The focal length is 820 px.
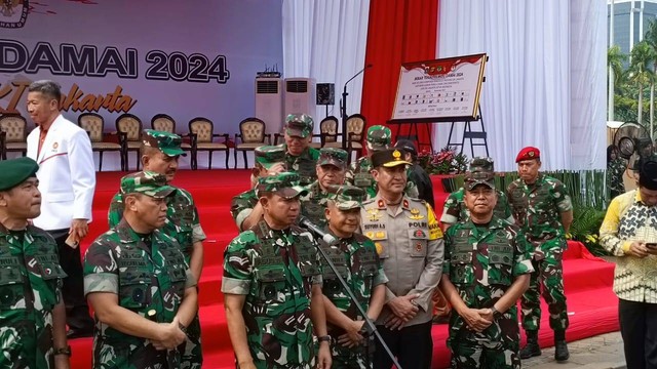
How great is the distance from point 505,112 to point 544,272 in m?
6.62

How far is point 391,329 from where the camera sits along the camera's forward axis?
15.4ft

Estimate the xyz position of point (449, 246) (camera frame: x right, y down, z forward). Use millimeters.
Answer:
(715, 368, 4840)

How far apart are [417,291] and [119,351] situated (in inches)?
75.3

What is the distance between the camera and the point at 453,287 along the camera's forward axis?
15.7ft

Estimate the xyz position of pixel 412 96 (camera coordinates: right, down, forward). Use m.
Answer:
(1.32, -1.39, 12.91)

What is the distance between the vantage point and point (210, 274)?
6.48 m

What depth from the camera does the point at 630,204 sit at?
17.1 ft

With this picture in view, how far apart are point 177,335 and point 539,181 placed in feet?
13.5

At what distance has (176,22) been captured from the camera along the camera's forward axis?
555 inches

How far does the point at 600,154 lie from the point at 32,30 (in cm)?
886

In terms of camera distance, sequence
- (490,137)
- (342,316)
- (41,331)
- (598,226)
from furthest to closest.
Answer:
1. (490,137)
2. (598,226)
3. (342,316)
4. (41,331)

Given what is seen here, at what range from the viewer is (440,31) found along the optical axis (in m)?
13.6

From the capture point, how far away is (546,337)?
7.03 metres

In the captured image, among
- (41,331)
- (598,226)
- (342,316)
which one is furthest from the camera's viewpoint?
(598,226)

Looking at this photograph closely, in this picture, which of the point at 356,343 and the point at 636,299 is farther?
the point at 636,299

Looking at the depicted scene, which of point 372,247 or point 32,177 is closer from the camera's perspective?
point 32,177

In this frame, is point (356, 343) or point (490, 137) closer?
point (356, 343)

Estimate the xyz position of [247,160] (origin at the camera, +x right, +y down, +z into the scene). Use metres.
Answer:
(-1.43, -0.43, 14.50)

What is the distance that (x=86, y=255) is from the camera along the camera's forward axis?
134 inches

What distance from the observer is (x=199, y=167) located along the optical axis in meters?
13.8

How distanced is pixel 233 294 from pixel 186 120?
1082cm

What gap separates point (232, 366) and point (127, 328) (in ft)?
7.33
